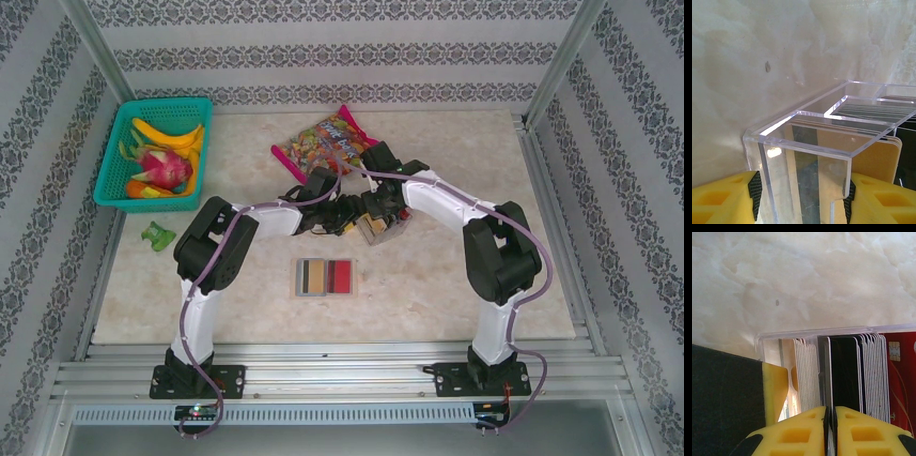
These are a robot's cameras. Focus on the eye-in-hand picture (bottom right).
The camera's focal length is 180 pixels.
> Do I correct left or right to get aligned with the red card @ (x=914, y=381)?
right
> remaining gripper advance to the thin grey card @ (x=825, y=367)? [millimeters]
16 mm
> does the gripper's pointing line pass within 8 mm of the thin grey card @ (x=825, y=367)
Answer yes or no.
no
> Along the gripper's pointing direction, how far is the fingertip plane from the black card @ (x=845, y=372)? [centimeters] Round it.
1 cm
